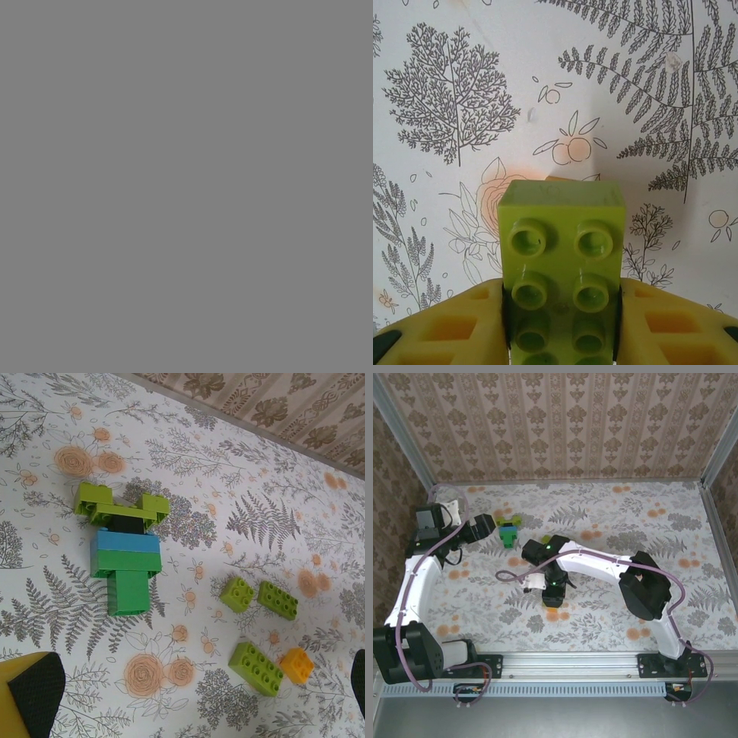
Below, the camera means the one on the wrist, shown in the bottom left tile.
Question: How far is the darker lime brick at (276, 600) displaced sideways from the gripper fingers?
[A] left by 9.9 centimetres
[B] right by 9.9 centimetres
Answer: B

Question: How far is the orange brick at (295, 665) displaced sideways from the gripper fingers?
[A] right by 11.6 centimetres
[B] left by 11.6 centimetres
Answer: A

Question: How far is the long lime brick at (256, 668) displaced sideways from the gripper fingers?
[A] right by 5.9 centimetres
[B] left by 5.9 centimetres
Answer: A

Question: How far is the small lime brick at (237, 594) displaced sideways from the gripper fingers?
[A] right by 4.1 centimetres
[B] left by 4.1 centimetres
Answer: A

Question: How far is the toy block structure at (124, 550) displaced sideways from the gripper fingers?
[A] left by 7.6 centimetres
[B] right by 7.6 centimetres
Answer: A

